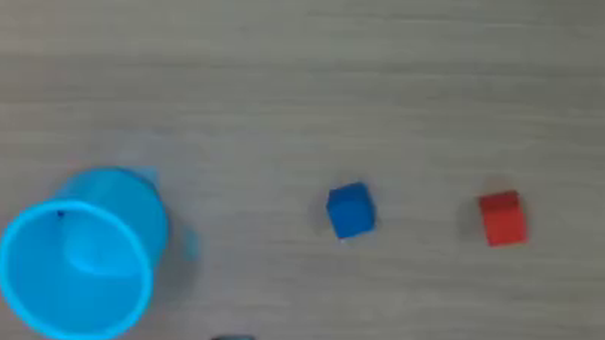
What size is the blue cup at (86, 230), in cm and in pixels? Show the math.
Physical size ≈ 11.0 cm
Edge pixels: (55, 337), (105, 169)
Size in pixels = sqrt((105 - 55)^2 + (337 - 169)^2) = 175 px
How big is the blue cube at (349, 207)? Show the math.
Physical size ≈ 3.1 cm
Edge pixels: (343, 187), (358, 232)
Size in pixels = sqrt((358 - 343)^2 + (232 - 187)^2) = 47 px
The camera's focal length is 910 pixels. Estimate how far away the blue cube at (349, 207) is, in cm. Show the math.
Depth = focal length * physical size / size in pixels = 910 * 3.1 / 47 = 60.0 cm
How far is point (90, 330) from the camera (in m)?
0.588
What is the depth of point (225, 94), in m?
0.611
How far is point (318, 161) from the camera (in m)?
0.619
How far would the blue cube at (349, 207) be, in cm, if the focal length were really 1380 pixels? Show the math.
Depth = focal length * physical size / size in pixels = 1380 * 3.1 / 47 = 91.0 cm
